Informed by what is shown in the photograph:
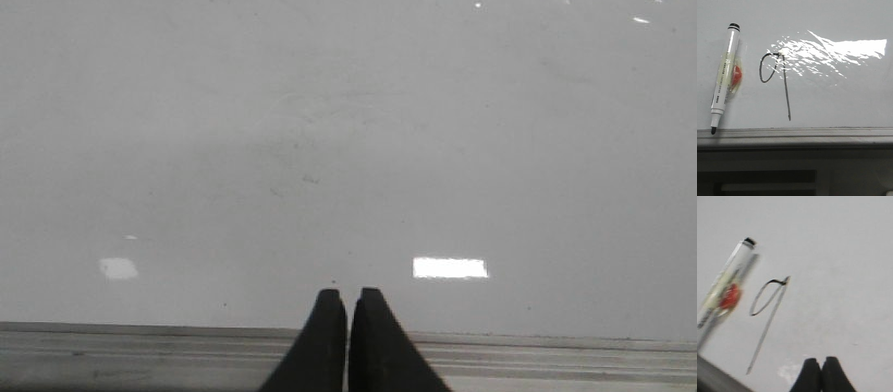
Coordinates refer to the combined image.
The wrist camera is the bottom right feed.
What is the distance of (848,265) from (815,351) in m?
0.082

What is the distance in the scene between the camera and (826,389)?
8.7 cm

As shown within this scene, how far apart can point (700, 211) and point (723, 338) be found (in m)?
0.235

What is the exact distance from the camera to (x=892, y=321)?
23.6 cm

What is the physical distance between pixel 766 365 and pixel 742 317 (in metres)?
0.067

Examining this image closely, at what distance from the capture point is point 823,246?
12.13 inches

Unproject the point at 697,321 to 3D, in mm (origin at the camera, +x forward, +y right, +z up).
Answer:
(339, -100, -29)

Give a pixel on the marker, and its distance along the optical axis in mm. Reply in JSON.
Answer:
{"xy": [718, 302], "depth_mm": 344}

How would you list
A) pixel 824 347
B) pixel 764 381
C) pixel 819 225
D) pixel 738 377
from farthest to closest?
pixel 819 225, pixel 738 377, pixel 764 381, pixel 824 347

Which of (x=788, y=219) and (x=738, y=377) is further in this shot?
(x=788, y=219)

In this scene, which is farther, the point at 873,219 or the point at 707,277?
the point at 707,277

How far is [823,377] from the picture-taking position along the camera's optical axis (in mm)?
94

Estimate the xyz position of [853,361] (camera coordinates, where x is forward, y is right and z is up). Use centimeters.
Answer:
(24.2, 4.5, -5.2)

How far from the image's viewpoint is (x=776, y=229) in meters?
0.363

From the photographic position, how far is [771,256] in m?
0.348

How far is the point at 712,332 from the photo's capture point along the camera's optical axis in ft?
1.163

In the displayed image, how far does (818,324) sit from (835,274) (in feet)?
0.161

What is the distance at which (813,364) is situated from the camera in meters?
0.104
